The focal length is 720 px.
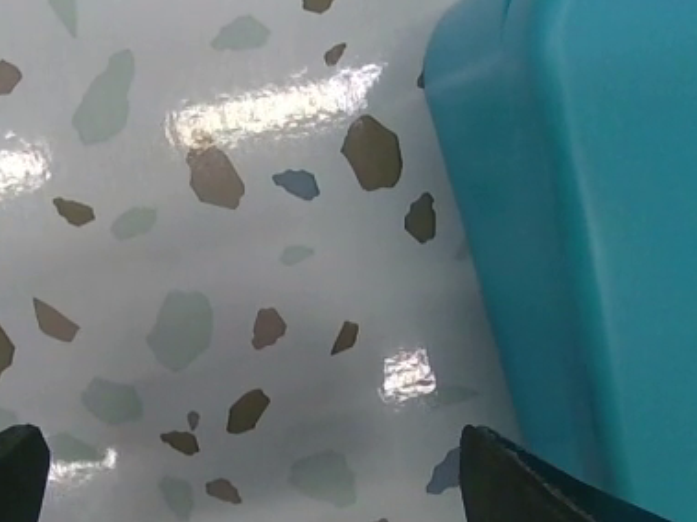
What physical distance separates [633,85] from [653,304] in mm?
37

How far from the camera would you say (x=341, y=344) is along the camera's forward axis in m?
0.19

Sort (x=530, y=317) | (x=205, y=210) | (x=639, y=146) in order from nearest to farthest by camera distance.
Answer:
1. (x=639, y=146)
2. (x=530, y=317)
3. (x=205, y=210)

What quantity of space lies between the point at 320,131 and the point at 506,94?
0.06m

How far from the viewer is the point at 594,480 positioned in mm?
144

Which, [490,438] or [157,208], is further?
[157,208]

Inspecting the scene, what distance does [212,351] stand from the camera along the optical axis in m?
0.18

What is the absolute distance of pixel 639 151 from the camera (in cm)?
12.4

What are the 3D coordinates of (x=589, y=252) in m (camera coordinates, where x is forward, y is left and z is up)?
(0.126, -0.041, 0.001)

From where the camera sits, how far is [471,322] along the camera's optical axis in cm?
19.4

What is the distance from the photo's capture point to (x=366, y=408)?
191mm

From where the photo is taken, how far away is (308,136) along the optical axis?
183mm

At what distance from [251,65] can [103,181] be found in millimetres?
46

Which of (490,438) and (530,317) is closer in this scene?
(490,438)

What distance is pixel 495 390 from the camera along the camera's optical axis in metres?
0.20

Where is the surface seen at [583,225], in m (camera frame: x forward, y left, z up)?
(0.125, -0.039, 0.006)

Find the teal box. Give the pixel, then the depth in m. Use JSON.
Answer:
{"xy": [683, 192], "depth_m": 0.126}

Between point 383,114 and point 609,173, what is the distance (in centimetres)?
7.5
